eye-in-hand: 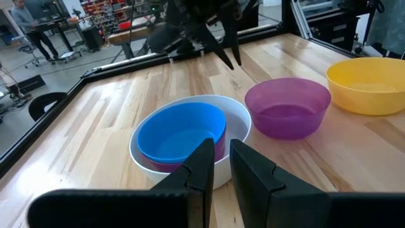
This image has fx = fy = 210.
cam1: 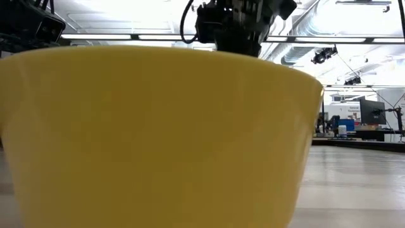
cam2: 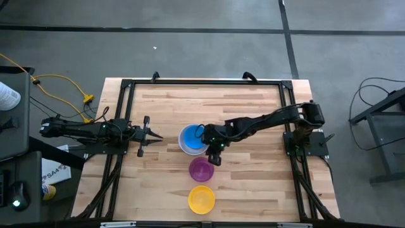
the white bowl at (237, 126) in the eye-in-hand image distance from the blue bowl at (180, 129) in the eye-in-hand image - 9.5 cm
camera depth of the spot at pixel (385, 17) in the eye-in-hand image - 191.3 cm
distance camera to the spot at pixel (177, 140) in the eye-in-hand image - 32.9 cm
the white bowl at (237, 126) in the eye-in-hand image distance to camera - 30.3 cm
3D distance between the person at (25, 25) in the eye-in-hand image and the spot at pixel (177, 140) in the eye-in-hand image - 451.6 cm
